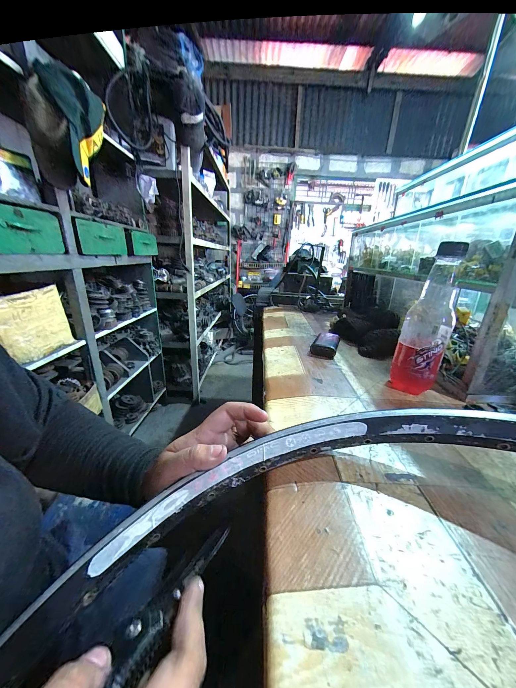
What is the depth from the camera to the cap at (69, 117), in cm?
68.3
